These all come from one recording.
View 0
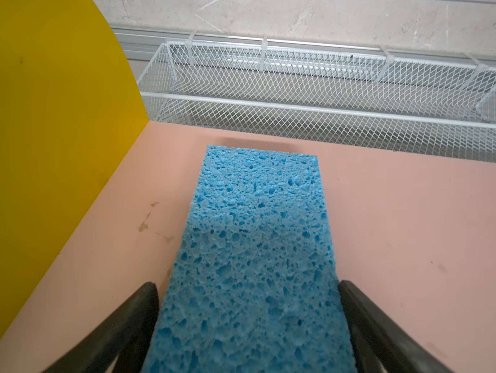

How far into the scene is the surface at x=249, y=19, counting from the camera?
About 25.6 cm.

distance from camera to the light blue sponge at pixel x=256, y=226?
About 10.6 cm.

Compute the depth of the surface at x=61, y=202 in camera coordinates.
About 10.9 cm.

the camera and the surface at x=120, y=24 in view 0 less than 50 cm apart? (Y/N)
Y.

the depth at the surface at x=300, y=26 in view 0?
About 25.7 cm.

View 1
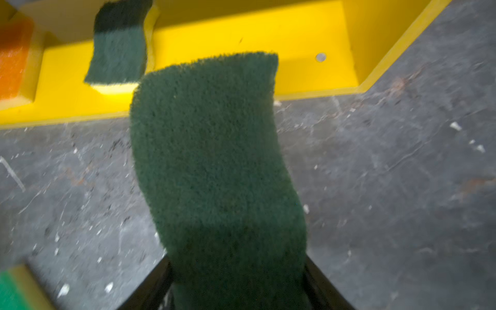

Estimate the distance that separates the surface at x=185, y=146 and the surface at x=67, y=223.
About 23.1 cm.

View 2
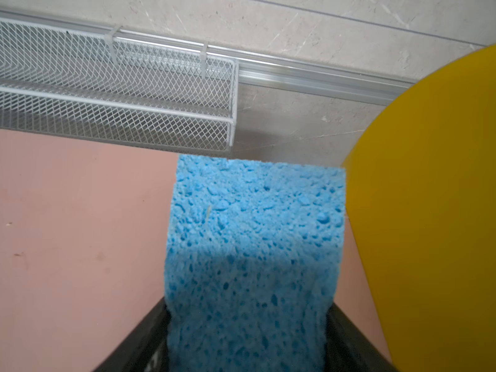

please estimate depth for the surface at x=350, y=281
About 13.5 cm.

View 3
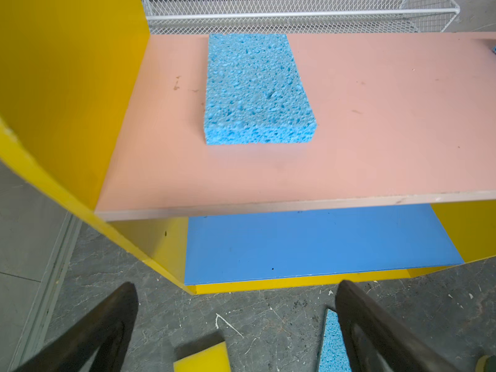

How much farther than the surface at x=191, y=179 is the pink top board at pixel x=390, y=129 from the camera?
About 3.4 cm.

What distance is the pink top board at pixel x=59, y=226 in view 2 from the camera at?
About 12.5 cm.

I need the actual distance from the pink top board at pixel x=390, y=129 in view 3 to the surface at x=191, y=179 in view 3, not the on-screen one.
About 15.5 cm.

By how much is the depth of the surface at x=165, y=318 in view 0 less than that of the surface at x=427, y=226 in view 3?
34.3 cm.

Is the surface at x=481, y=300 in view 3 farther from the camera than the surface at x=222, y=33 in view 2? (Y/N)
Y.

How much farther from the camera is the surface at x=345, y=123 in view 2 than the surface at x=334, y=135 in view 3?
20.3 cm.

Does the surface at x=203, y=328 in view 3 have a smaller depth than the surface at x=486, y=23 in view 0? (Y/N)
N.

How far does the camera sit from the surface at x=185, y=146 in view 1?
About 6.2 cm.

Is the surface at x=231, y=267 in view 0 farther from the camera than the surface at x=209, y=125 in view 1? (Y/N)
Y.

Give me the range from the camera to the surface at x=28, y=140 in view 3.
About 7.8 cm.

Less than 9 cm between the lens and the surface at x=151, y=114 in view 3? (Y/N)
N.

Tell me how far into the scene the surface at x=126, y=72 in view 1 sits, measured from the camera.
About 18.7 cm.

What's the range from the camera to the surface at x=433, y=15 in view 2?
About 25.0 cm.

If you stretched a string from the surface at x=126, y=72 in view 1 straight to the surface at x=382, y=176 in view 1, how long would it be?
About 27.3 cm.

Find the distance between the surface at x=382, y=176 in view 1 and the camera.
About 15.8 cm.

